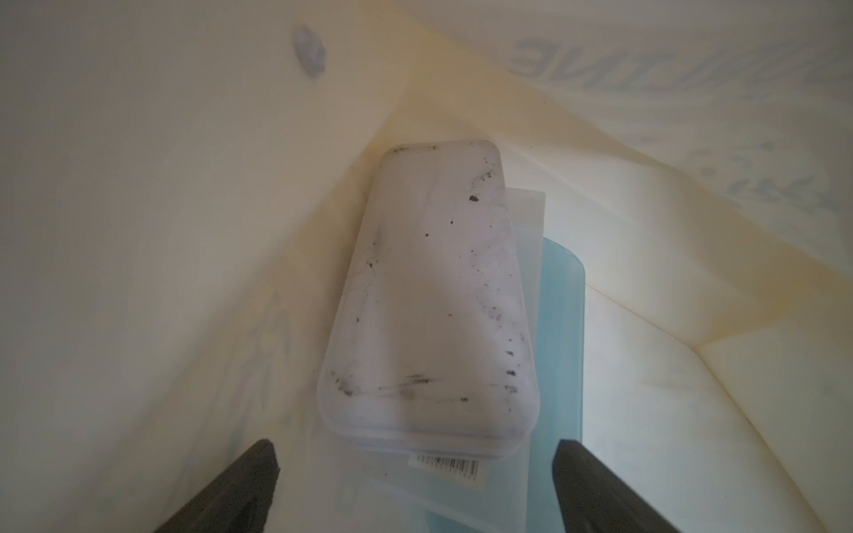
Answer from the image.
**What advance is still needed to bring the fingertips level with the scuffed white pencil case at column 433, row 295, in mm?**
42 millimeters

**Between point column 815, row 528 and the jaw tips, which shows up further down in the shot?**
point column 815, row 528

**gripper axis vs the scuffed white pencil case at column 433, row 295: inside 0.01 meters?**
nope

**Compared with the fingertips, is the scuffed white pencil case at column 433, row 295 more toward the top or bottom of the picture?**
top

